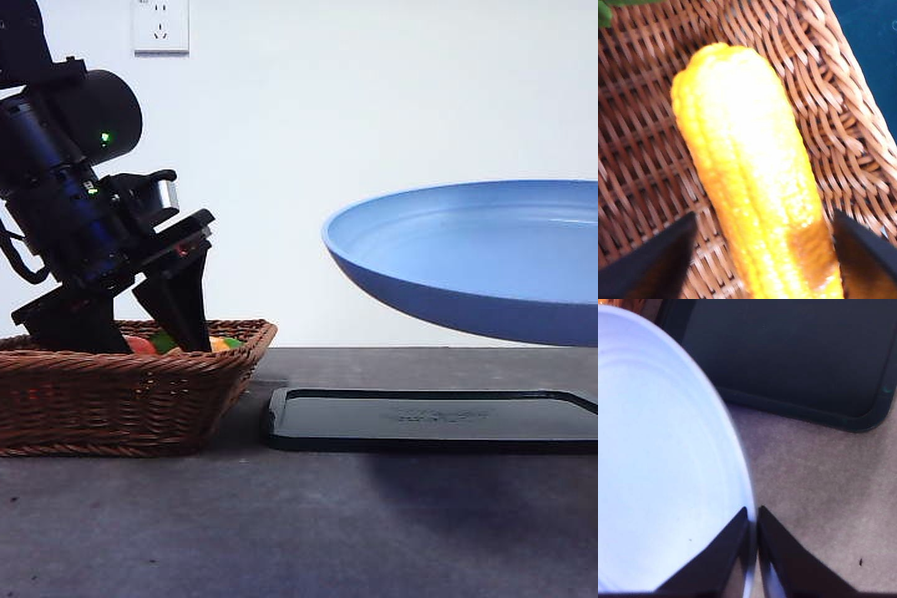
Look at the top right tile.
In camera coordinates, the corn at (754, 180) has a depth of 10.4 cm.
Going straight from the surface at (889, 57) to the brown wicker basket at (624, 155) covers 18.3 cm.
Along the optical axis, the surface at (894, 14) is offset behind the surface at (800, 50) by 8.2 cm.
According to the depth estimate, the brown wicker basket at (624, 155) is 13.4 cm from the camera.
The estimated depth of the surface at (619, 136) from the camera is 13.5 cm.
